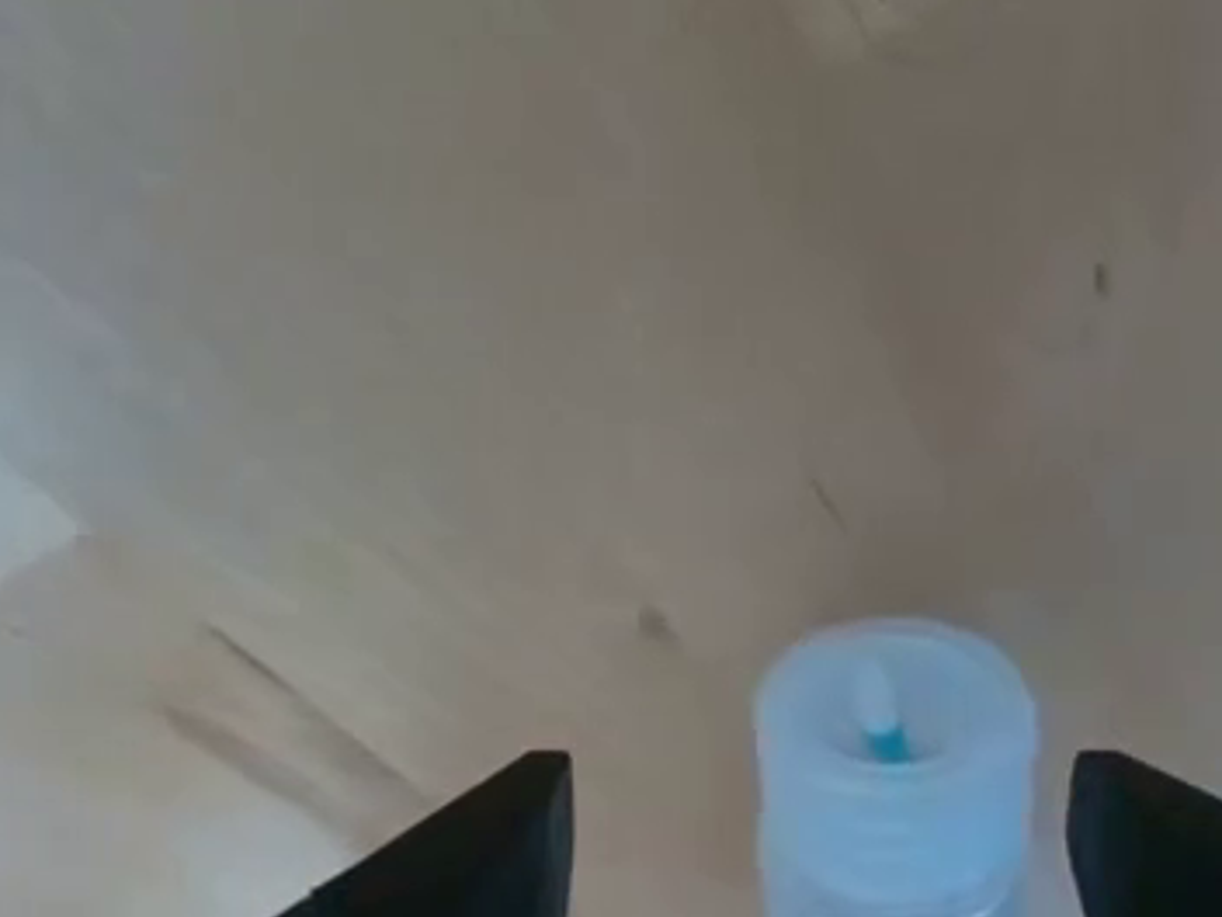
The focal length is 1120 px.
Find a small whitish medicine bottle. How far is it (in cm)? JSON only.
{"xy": [890, 859], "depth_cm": 13.9}
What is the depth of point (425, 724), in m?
0.153
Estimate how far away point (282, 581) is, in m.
0.137
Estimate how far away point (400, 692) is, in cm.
15.0
